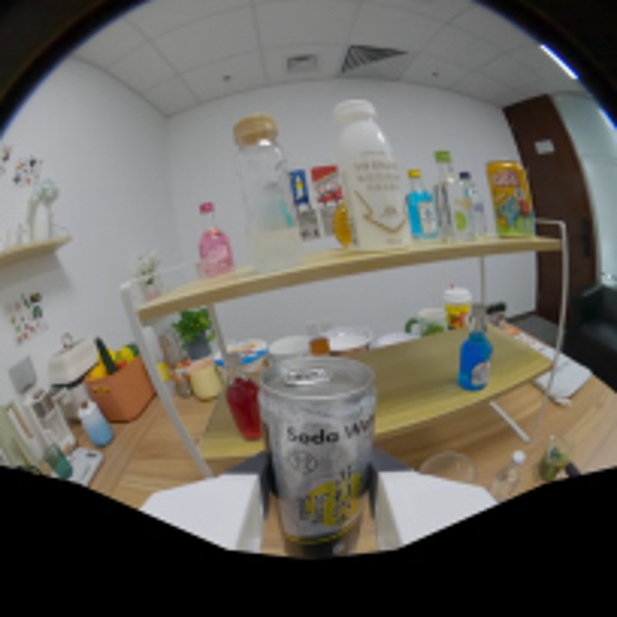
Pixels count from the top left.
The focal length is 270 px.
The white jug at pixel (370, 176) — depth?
19.1 centimeters.
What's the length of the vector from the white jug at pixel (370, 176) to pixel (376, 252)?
6.4 centimeters.
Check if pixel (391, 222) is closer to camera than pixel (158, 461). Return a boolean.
True
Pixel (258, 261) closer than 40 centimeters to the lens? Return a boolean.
True
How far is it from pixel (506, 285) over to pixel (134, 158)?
337.1 centimeters.
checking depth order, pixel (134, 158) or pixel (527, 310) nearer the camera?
Pixel (134, 158).
